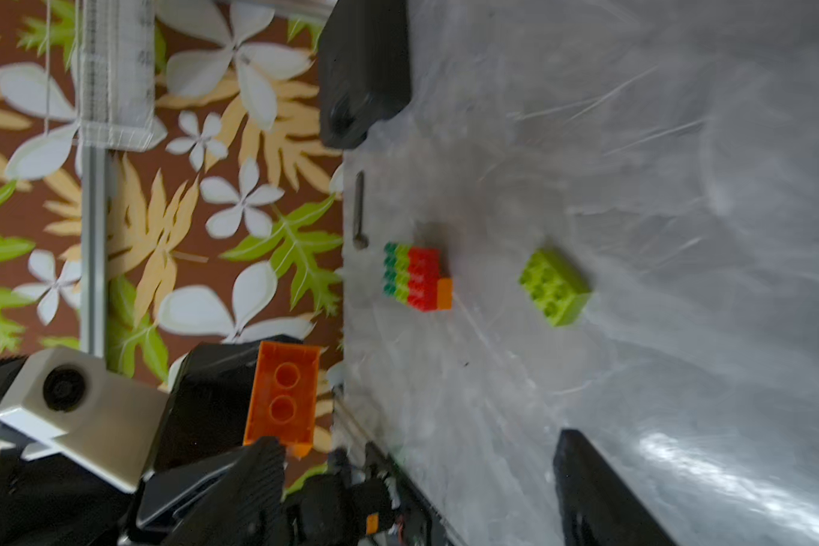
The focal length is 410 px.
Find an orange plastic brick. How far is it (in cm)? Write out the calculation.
Location: (283, 401)
Edge pixels: (251, 393), (315, 403)
Span in pixels = √((315 - 251)² + (403 - 393)²) = 65 px
True span ≈ 2.9 cm
Distance from the camera = focal length · true span / span in pixels = 410 · 2.9 / 65 = 18.3 cm
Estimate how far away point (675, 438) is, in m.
0.241
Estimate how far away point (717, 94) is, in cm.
22.0
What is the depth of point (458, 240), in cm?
44.1
